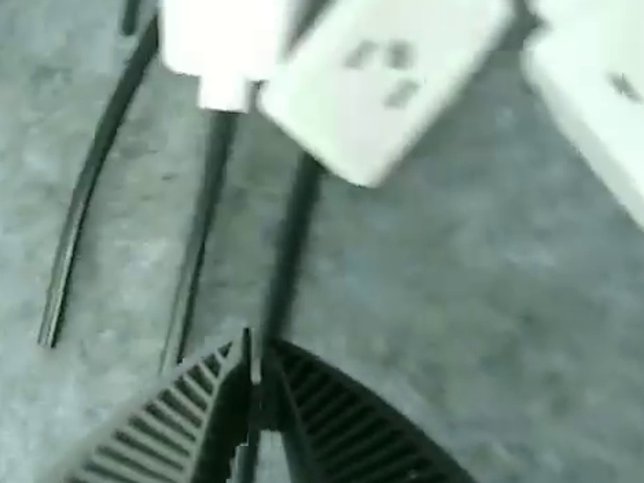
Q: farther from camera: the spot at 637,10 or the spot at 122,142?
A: The spot at 122,142 is the more distant one.
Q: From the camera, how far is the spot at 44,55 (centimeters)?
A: That's 15.2 centimeters.
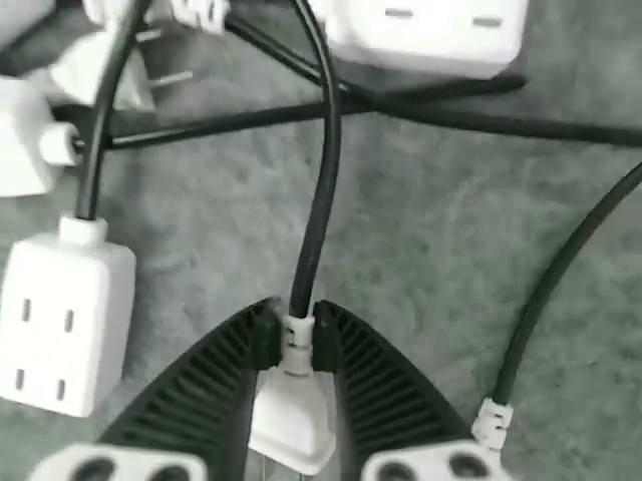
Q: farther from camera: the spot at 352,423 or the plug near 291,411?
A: The plug near 291,411 is the more distant one.
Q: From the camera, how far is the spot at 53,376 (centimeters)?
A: That's 12.9 centimeters.
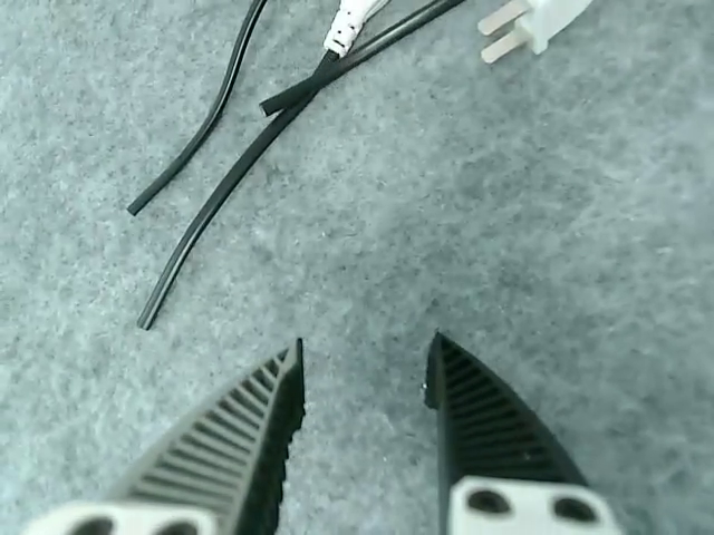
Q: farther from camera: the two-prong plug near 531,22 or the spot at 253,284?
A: The spot at 253,284 is the more distant one.
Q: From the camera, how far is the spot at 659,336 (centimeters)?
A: That's 13.7 centimeters.
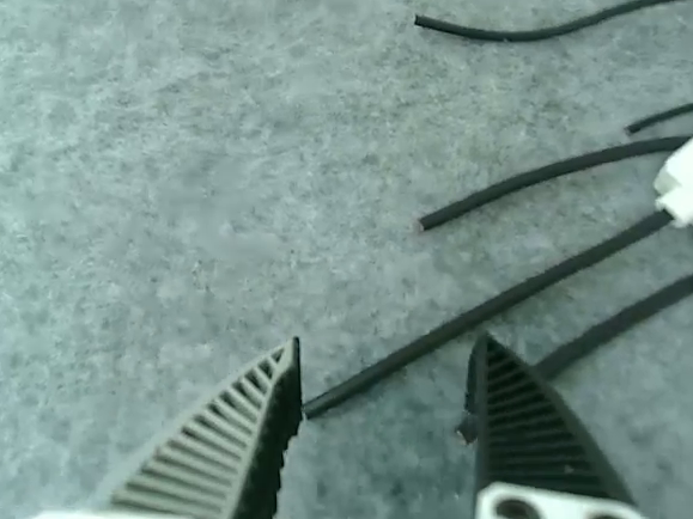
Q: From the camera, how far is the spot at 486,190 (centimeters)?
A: That's 17.4 centimeters.
